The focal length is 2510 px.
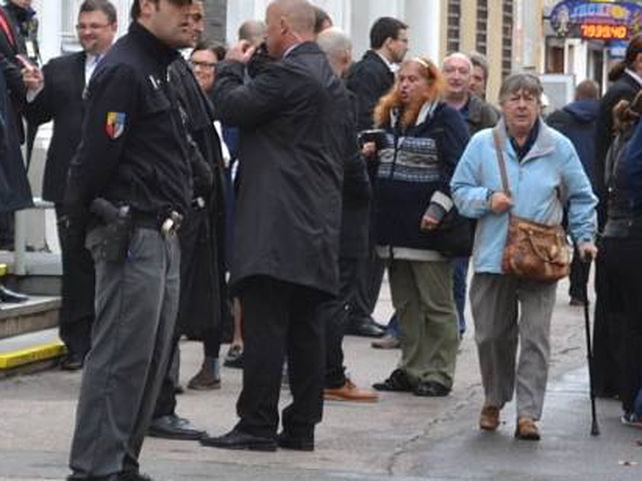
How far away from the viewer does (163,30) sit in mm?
9523

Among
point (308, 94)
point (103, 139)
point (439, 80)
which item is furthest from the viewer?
point (439, 80)

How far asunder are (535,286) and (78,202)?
371 cm

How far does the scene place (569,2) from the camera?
36.1 m

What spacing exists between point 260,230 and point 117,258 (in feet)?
6.32

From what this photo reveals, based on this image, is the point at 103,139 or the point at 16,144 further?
the point at 16,144

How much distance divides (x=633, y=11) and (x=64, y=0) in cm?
1822

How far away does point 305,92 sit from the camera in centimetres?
1118

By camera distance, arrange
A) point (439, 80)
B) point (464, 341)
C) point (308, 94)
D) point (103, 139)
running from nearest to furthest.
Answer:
point (103, 139) < point (308, 94) < point (439, 80) < point (464, 341)

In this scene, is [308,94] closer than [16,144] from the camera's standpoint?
Yes

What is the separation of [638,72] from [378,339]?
11.1 feet

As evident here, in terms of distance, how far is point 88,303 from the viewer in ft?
43.4

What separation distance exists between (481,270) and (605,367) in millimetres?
1876

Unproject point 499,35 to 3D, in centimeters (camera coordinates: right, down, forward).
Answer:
(257, -297, 3625)

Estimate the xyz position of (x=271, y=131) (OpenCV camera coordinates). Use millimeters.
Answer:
(-223, -485, 11231)

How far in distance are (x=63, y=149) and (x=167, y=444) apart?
265 centimetres

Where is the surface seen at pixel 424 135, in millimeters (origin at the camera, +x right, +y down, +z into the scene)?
(564, -576, 13730)

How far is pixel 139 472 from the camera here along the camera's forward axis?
983 centimetres

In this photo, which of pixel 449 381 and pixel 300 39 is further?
pixel 449 381

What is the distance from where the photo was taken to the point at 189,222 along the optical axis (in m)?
10.9

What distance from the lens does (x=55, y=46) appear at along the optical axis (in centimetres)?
1813

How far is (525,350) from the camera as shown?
12.4m

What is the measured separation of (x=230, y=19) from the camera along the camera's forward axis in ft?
74.5
